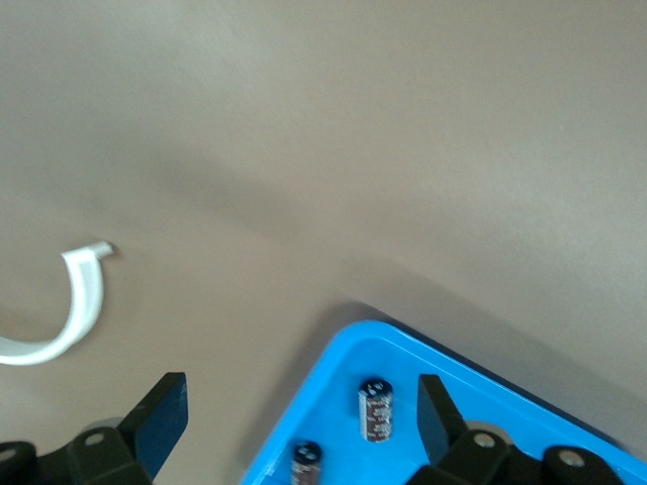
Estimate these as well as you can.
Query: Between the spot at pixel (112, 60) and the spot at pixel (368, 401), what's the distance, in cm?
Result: 34.4 cm.
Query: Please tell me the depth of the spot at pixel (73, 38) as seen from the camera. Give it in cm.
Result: 29.9 cm.
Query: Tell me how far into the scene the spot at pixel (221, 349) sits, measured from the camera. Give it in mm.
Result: 361 mm.
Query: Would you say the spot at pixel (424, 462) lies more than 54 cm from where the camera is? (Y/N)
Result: N.
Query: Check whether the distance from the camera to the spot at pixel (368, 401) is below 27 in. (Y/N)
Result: Y.
